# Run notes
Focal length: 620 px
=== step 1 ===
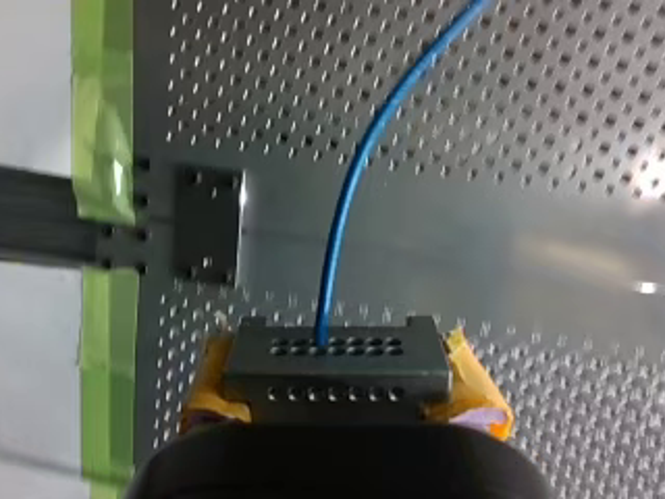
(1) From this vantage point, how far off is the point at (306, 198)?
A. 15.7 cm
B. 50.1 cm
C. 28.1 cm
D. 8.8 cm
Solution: B. 50.1 cm
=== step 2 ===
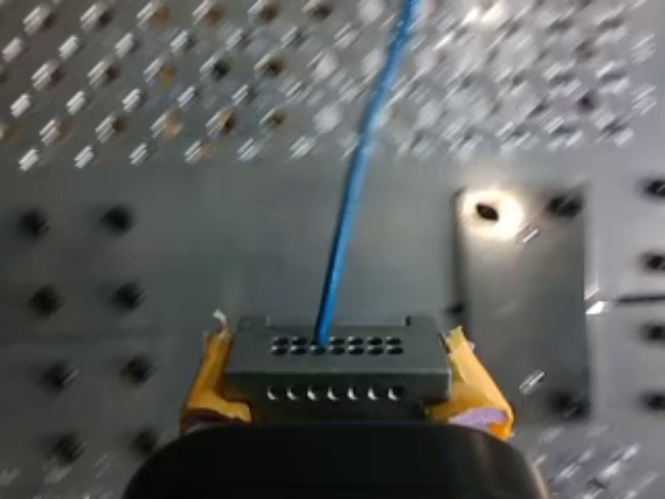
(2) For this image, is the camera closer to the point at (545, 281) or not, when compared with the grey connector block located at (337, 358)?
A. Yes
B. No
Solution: B. No
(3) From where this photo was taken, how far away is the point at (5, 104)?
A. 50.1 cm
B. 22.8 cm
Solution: B. 22.8 cm
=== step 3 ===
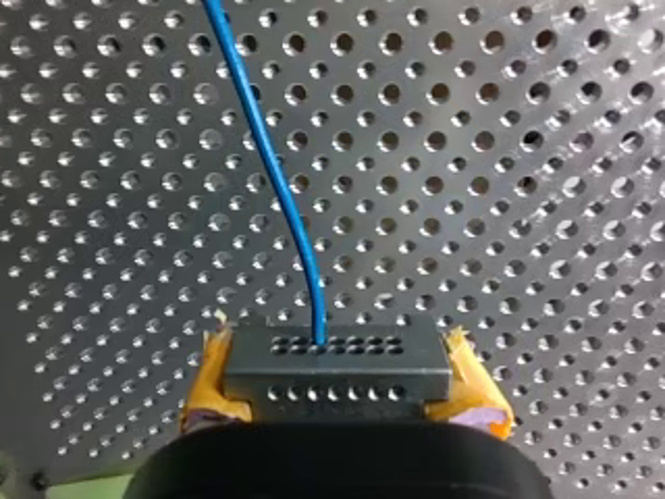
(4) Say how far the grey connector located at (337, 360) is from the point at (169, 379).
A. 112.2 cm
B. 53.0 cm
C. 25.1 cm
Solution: C. 25.1 cm
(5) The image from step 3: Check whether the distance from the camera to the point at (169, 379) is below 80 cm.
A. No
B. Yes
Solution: B. Yes
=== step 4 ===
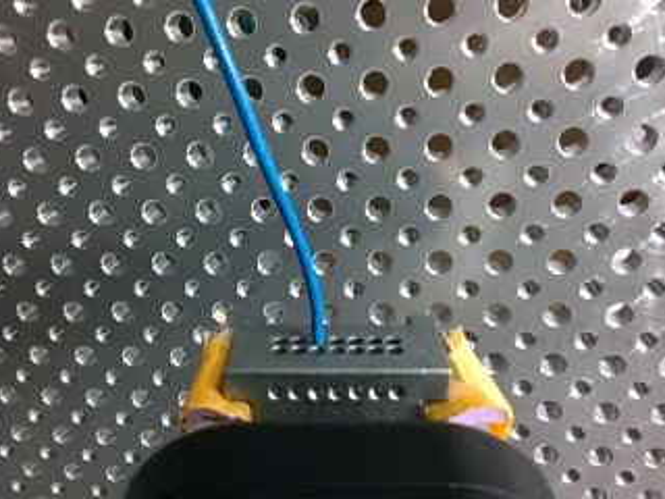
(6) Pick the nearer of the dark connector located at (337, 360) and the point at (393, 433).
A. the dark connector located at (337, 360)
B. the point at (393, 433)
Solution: B. the point at (393, 433)
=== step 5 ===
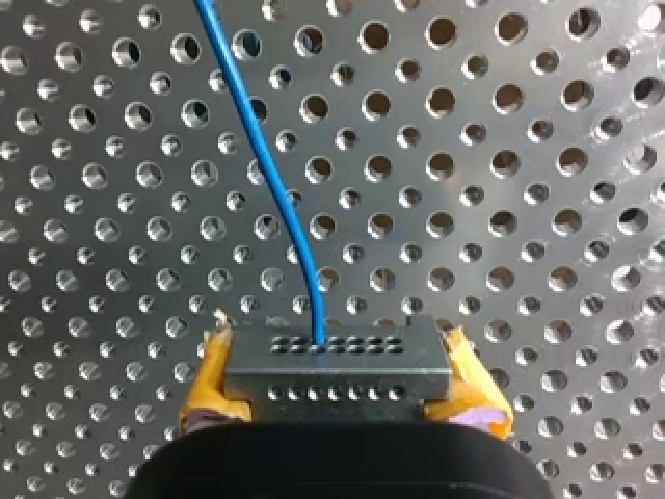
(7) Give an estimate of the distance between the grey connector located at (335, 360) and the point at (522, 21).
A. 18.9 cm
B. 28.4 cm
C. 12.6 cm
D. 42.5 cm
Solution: C. 12.6 cm
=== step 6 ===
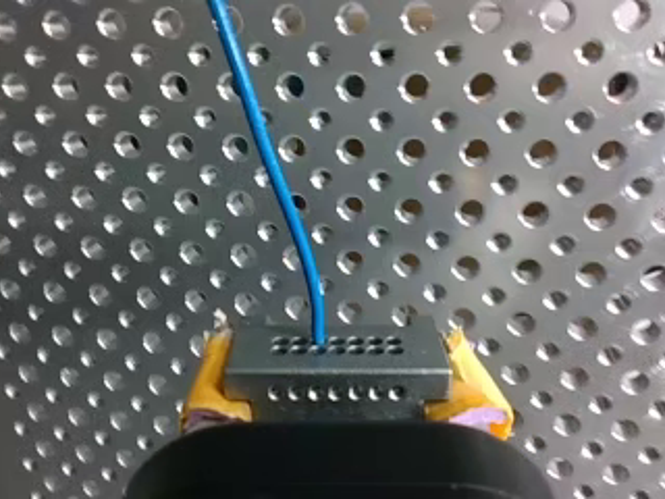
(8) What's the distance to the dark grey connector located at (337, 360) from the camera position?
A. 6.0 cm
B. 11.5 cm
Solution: B. 11.5 cm
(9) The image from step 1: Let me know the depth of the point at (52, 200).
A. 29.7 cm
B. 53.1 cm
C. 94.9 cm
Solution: B. 53.1 cm
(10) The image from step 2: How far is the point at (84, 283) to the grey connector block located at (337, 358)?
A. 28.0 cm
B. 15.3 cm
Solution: B. 15.3 cm
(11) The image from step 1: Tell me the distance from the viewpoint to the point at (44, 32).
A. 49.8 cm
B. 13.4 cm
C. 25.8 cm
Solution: A. 49.8 cm
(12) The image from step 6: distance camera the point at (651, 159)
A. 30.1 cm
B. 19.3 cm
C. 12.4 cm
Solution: B. 19.3 cm
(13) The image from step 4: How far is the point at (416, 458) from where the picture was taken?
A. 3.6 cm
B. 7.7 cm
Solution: B. 7.7 cm
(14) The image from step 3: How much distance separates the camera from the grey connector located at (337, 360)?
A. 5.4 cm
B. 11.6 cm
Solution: B. 11.6 cm
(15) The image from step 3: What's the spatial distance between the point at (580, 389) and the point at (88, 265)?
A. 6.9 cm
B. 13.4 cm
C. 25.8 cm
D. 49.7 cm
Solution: C. 25.8 cm
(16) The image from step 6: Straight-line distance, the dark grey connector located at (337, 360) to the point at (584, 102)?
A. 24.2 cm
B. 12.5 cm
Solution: B. 12.5 cm
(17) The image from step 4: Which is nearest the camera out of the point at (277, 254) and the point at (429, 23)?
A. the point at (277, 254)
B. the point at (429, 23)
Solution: B. the point at (429, 23)
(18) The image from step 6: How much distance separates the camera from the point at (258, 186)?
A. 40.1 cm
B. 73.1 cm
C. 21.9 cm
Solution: C. 21.9 cm
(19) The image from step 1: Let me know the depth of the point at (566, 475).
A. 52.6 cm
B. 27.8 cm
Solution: A. 52.6 cm
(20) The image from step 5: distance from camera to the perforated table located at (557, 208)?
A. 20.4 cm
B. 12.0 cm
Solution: A. 20.4 cm
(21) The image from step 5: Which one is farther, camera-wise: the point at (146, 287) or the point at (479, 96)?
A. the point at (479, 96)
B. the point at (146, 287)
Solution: B. the point at (146, 287)
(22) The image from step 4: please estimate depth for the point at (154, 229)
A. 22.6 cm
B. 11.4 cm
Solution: A. 22.6 cm
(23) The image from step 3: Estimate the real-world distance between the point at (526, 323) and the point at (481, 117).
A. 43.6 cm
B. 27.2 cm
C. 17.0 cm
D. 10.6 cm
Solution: D. 10.6 cm
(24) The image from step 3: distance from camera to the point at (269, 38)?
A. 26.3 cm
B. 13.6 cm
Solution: A. 26.3 cm
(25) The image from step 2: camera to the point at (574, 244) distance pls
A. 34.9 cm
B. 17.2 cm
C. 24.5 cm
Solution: C. 24.5 cm
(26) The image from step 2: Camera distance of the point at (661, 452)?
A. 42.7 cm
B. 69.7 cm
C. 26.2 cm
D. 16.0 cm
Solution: C. 26.2 cm
